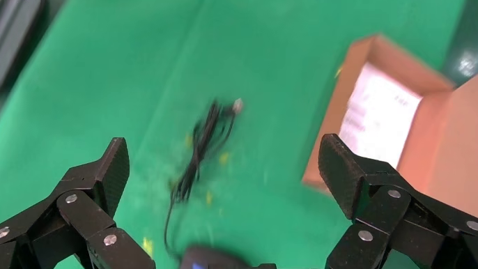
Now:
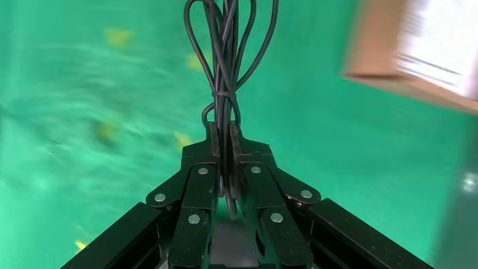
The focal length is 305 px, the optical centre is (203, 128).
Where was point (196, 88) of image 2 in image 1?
[219, 169]
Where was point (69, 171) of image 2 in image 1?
[152, 198]
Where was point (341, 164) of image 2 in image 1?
[295, 229]
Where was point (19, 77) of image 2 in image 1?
[143, 150]
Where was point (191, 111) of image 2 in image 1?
[214, 181]
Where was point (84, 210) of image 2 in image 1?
[153, 220]
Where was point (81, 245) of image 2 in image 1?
[147, 240]
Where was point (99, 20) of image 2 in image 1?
[182, 132]
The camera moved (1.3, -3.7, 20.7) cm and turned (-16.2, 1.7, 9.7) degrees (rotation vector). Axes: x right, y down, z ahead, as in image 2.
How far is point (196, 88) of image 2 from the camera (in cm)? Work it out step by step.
In image 1: (219, 169)
Lens distortion: small
With the camera's turn undone = (219, 169) rotated by (16.2, -1.7, -9.7) degrees = (209, 80)
Disparity in x = 209 - 196 = 13 px
Pixels from centre = 209 - 203 = 6 px
Depth = (focal length * move right - pixels from centre * move ahead) / disparity = (305 * 1.3 - 6 * 20.7) / 13 = (396.5 - 124.2) / 13 = 272.3 / 13 = 20.9 cm
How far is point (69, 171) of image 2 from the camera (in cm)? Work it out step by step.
In image 1: (152, 198)
Lens distortion: small
With the camera's turn undone = (152, 198) rotated by (16.2, -1.7, -9.7) degrees = (149, 119)
Disparity in x = 149 - 69 = 80 px
Pixels from centre = 149 - 203 = -54 px
Depth = (focal length * move right - pixels from centre * move ahead) / disparity = (305 * 1.3 - (-54) * 20.7) / 80 = (396.5 - (-1117.8)) / 80 = 1514.3 / 80 = 18.9 cm
